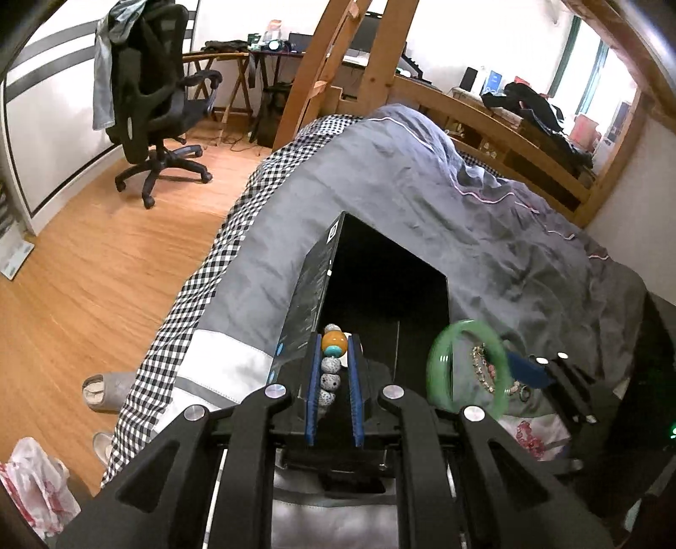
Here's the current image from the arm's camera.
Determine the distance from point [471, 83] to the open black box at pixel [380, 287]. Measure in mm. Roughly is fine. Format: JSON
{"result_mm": 1971}
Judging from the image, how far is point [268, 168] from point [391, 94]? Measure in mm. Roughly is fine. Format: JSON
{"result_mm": 514}
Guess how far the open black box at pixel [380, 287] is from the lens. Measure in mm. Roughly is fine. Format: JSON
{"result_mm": 238}
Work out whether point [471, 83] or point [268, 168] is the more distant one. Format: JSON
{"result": "point [471, 83]"}
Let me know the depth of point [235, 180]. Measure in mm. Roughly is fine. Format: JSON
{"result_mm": 1289}
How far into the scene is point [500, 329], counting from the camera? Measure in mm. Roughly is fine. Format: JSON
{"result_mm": 285}
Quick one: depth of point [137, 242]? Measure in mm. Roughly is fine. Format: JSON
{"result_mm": 891}
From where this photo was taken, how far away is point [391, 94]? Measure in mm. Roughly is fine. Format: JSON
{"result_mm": 677}
